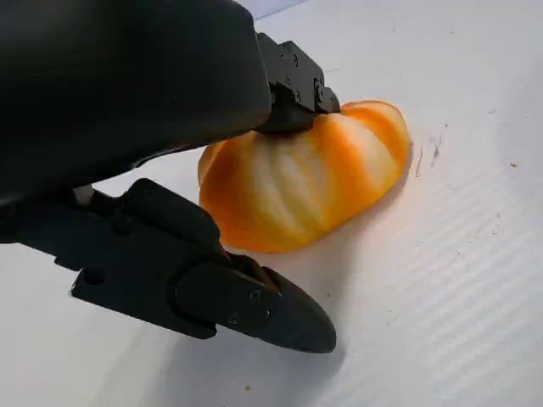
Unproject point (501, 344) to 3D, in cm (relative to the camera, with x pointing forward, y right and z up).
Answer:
(10.1, 6.9, -4.3)

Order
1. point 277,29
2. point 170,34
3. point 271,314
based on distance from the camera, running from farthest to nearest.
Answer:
1. point 277,29
2. point 271,314
3. point 170,34

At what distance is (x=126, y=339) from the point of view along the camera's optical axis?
0.17m

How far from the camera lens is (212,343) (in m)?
0.15

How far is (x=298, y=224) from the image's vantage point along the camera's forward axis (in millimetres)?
144

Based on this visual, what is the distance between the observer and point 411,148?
176 mm

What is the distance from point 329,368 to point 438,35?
24.2 cm

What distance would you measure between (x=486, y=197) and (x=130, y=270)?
0.14 meters

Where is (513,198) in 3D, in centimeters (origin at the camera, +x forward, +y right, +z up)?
(13.2, 9.5, 0.2)

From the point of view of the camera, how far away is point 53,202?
7.2 centimetres

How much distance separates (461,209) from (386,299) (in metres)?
0.05

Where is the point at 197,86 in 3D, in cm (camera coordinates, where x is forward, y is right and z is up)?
(6.9, -1.6, 2.5)

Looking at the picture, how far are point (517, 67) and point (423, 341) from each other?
0.17m

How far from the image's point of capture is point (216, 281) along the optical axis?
3.49 inches

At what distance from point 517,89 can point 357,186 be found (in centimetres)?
10.8

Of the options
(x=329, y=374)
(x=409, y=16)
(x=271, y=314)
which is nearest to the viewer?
(x=271, y=314)

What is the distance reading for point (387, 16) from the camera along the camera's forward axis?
296 mm

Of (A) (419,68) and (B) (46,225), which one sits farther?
(A) (419,68)

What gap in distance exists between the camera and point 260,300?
0.310ft

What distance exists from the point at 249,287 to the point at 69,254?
4.5 centimetres

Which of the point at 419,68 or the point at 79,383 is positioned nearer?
the point at 79,383

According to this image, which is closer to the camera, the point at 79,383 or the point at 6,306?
the point at 79,383

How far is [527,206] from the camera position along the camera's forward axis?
0.418 feet
